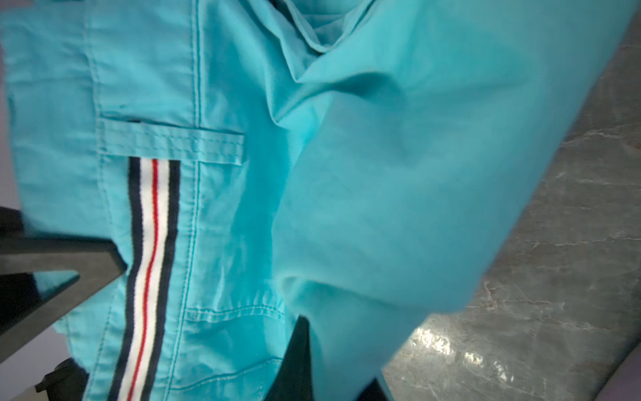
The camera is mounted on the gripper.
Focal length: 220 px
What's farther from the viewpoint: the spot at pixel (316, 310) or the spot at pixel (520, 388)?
the spot at pixel (520, 388)
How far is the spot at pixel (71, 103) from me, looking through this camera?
8 cm
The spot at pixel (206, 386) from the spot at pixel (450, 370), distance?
21 cm
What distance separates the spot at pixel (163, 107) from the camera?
9 cm
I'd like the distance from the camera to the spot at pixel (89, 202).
9 cm
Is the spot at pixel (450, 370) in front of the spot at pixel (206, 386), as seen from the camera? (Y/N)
N
